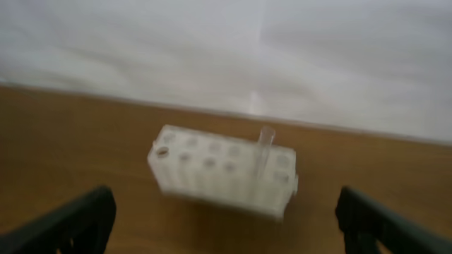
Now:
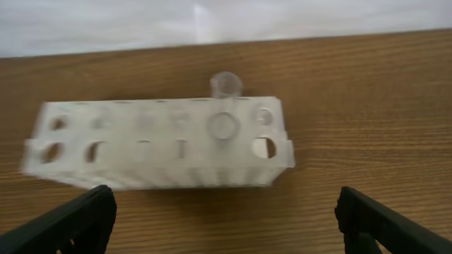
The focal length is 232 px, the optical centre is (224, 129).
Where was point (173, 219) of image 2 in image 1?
[208, 223]
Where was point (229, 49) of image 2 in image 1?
[269, 122]
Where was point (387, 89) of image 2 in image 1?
[383, 172]
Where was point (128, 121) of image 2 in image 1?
[205, 145]
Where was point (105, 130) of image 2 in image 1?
[192, 147]
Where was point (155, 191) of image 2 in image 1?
[200, 201]
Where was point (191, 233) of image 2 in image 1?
[219, 235]
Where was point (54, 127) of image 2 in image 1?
[166, 139]
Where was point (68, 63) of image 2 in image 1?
[163, 110]
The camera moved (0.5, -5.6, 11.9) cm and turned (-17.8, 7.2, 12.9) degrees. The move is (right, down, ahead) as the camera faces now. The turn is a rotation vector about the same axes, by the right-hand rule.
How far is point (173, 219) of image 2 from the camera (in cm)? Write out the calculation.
Match in image 1: (208, 223)
Lens distortion: small
With the camera's turn undone = (208, 223) rotated by (17.8, -7.2, -12.9) degrees = (193, 152)
Shift in y = 152 − 219 = -67 px
Pixels from centre = 152 − 129 = 23 px
Depth = (focal length × move down − pixels from centre × move ahead) / shift = (232 × (-5.6) − 23 × 11.9) / (-67) = (-1299.2 − 273.7) / (-67) = -1572.9 / (-67) = 23.5 cm
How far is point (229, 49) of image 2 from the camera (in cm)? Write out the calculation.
Match in image 1: (269, 122)
Lens distortion: small
With the camera's turn undone = (269, 122) rotated by (17.8, -7.2, -12.9) degrees = (230, 41)
Shift in y = 41 − 49 = -8 px, too small to triangulate
Estimated depth ≈ 31.4 cm
